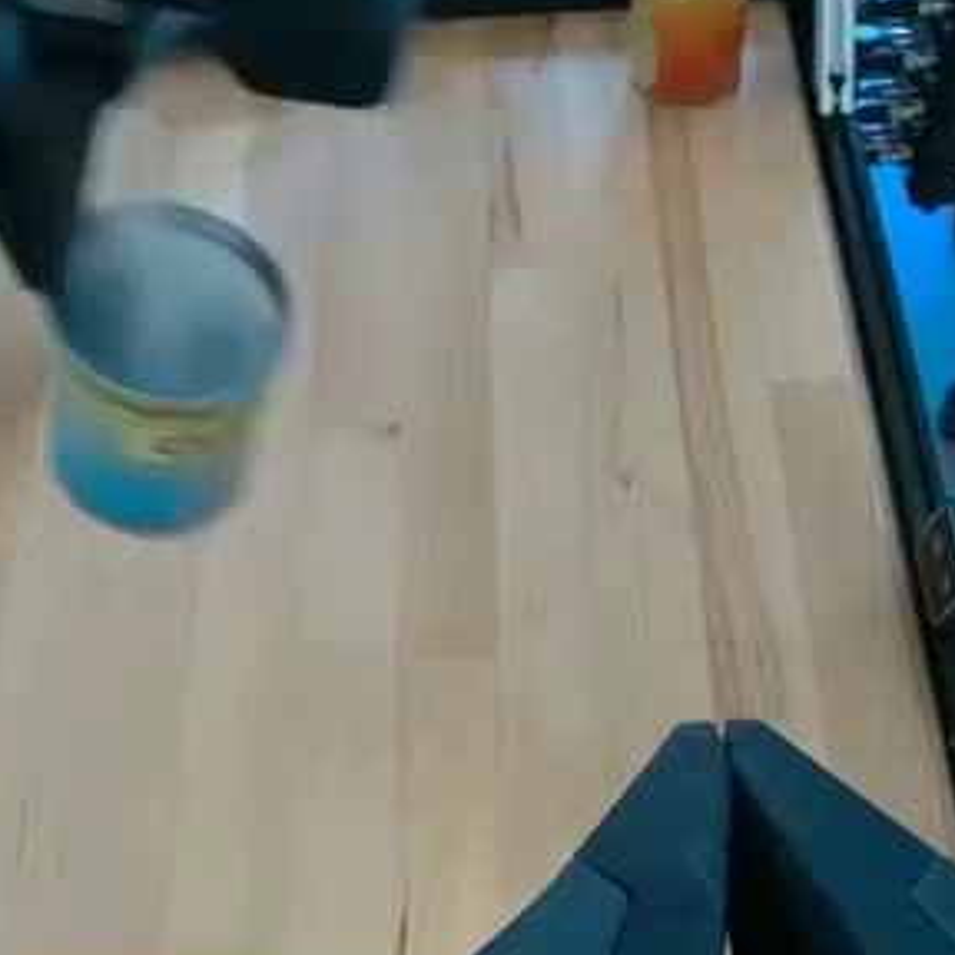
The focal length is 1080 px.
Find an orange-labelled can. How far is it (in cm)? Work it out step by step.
Location: (691, 77)
Endpoints: (635, 39), (741, 39)
Size in the image = 741 − 635 = 106 px
True size ≈ 6.1 cm
Distance from the camera = focal length × true size ÷ size in the image = 1080 × 6.1 ÷ 106 = 62.2 cm
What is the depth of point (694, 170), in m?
0.622
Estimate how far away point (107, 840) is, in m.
0.459
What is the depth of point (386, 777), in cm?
46.9
